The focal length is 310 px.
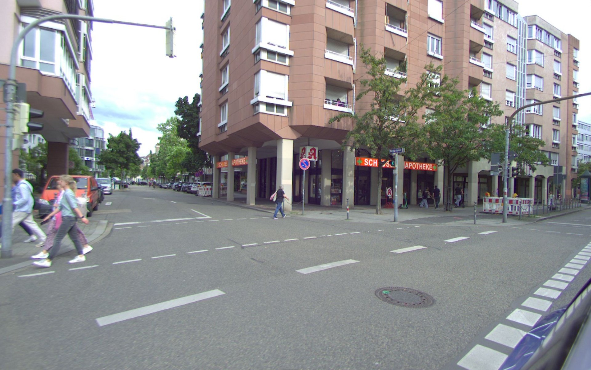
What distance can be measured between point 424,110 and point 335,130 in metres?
9.65

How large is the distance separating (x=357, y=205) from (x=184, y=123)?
2337cm

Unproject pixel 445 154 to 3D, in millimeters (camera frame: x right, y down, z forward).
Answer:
(10948, -1849, 21707)

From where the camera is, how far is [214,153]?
102ft

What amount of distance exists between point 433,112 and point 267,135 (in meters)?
11.8

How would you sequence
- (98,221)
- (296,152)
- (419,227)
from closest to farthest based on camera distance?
(98,221), (419,227), (296,152)

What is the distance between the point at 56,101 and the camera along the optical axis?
14.1 m

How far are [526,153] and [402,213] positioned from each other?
12.9 m

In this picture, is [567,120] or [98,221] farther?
[567,120]

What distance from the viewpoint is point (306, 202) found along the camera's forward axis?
25.3 m

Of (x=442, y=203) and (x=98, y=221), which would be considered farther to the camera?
(x=442, y=203)

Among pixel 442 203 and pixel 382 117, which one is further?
pixel 442 203

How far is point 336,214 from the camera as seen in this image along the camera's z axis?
1660 cm

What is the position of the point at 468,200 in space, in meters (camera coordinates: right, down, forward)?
(16.44, 1.68, 28.36)

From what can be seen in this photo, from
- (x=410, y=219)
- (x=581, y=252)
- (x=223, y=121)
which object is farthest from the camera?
(x=223, y=121)

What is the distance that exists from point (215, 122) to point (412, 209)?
1701 centimetres

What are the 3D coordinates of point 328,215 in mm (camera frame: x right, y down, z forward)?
(1949, 1727, 16239)

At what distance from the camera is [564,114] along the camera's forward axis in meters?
37.4

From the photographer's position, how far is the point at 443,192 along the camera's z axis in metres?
25.7

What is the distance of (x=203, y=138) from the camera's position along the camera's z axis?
1165 inches

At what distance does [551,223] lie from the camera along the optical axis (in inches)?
609

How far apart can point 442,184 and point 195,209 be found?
19.8m

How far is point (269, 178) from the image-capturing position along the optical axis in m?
31.9
